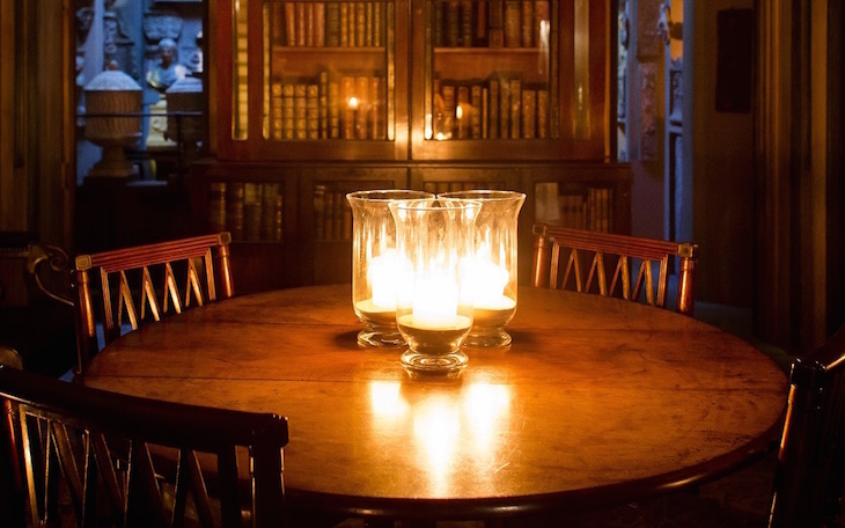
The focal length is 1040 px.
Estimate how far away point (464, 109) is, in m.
4.262
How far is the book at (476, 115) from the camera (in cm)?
426.6
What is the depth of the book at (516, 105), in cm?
425.0
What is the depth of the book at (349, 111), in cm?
425.8
